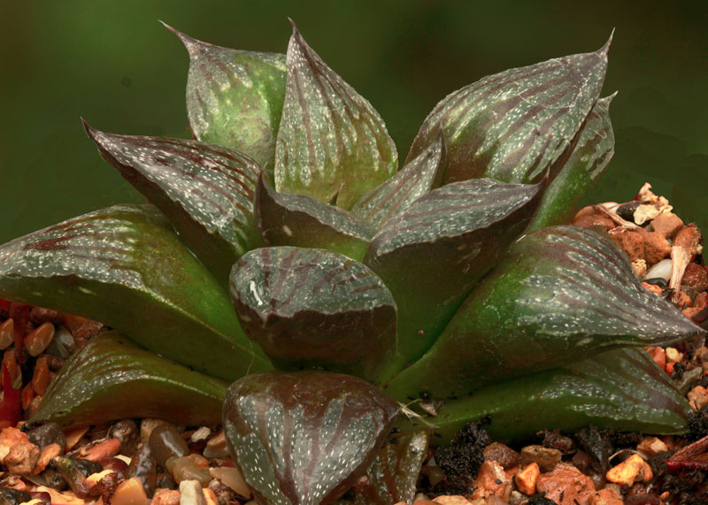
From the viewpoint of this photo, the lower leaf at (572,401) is 128 millimeters away.
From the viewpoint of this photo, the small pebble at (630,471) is 129 millimeters away.
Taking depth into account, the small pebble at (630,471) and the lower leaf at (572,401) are 10 millimeters apart.
